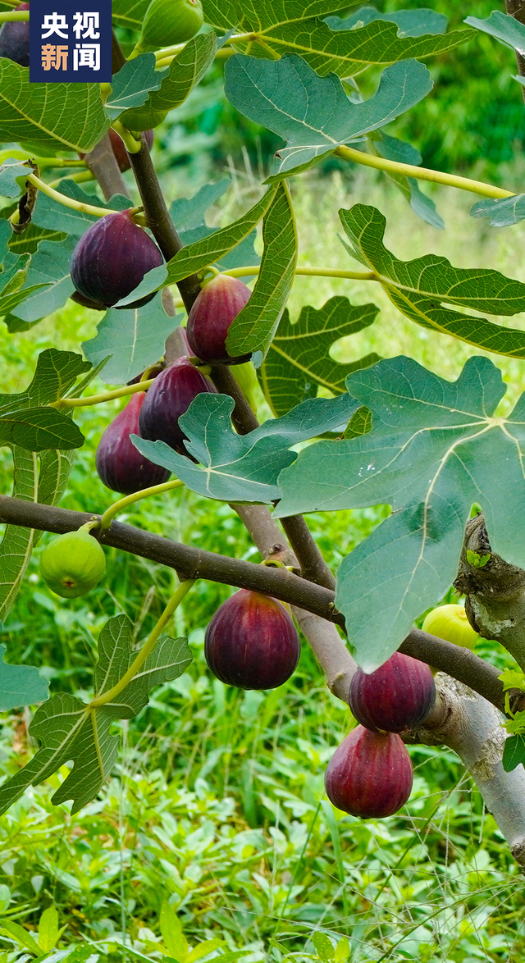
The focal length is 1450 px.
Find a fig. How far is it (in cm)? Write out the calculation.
Position in the image: (125, 454)
Opposite edges: (129, 494), (131, 396)
Apparent size = sqrt((131 - 129)^2 + (494 - 396)^2) = 98 px
Actual size ≈ 6.0 cm
Depth = focal length * actual size / apparent size = 1450 * 6.0 / 98 = 88.8 cm
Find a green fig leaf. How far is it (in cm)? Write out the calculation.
Position in the image: (244, 452)
Opposite edges: (155, 463), (355, 408)
Apparent size = sqrt((355 - 155)^2 + (463 - 408)^2) = 207 px
Actual size ≈ 9.7 cm
Depth = focal length * actual size / apparent size = 1450 * 9.7 / 207 = 67.9 cm
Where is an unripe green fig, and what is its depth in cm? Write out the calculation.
Position in the image: (72, 563)
Opposite edges: (54, 591), (92, 536)
Apparent size = sqrt((92 - 54)^2 + (591 - 536)^2) = 67 px
Actual size ≈ 3.2 cm
Depth = focal length * actual size / apparent size = 1450 * 3.2 / 67 = 69.3 cm
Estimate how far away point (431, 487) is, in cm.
62.2
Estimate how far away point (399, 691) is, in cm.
75.9
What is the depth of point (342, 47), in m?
0.761
